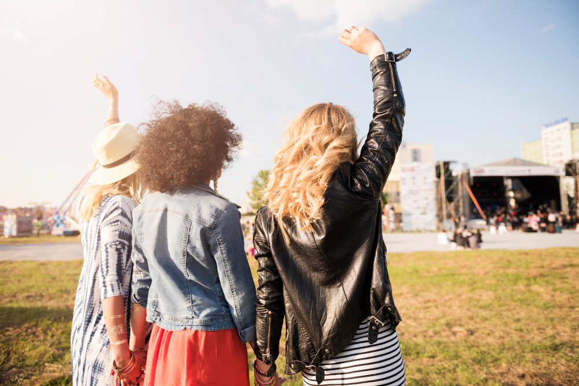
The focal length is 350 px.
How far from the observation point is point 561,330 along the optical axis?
4.34m

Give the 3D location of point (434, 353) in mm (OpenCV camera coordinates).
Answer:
(1568, 1734, 3779)

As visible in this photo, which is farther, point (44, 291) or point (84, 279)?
point (44, 291)

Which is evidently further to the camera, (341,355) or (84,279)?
(84,279)

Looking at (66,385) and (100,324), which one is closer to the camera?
(100,324)

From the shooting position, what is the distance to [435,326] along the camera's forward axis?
4684mm

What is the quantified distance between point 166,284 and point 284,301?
536mm

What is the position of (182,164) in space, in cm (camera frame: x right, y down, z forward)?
(-48, -13, 158)

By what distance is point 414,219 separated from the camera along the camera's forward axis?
27.2 m

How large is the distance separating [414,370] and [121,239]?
301cm

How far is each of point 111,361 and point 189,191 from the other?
94cm

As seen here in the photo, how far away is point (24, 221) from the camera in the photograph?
27266 mm

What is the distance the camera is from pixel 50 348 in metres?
4.06

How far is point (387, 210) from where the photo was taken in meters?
28.2

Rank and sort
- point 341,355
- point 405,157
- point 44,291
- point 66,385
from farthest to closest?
1. point 405,157
2. point 44,291
3. point 66,385
4. point 341,355

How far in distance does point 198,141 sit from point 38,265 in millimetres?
11876

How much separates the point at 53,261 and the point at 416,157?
200 feet

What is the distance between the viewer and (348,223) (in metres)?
1.42

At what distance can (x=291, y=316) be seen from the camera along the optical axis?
1.51 metres

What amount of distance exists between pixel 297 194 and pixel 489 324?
14.9ft

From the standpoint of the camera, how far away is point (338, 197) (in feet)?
4.60

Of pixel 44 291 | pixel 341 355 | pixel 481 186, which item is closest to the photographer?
pixel 341 355

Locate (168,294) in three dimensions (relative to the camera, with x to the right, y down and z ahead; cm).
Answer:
(-54, 45, 157)
